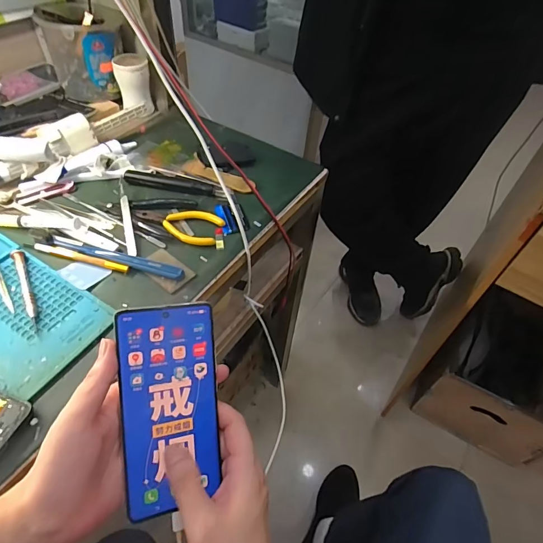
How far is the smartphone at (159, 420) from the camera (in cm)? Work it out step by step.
Opposite edges: (162, 306), (176, 510)
Real span across the line of sight ≈ 16.1 cm
Span in pixels = √((176 - 162)² + (510 - 306)²) = 204 px
Focal length ≈ 370 px
Distance from the camera = focal length · real span / span in pixels = 370 · 16.1 / 204 = 29.2 cm
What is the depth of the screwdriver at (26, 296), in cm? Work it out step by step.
Opposite edges: (15, 250), (37, 331)
Real span across the line of sight ≈ 8.7 cm
Span in pixels = √((37 - 15)² + (331 - 250)²) = 84 px
Distance from the camera = focal length · real span / span in pixels = 370 · 8.7 / 84 = 38.3 cm
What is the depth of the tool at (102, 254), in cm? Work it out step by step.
Opposite edges: (41, 238), (184, 275)
Real span across the line of sight ≈ 16.8 cm
Span in pixels = √((184 - 41)² + (275 - 238)²) = 148 px
Distance from the camera = focal length · real span / span in pixels = 370 · 16.8 / 148 = 42.0 cm
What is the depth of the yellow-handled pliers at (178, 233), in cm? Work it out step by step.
Opposite edges: (136, 214), (222, 228)
Real span across the line of sight ≈ 10.9 cm
Span in pixels = √((222 - 136)² + (228 - 214)²) = 87 px
Distance from the camera = focal length · real span / span in pixels = 370 · 10.9 / 87 = 46.4 cm
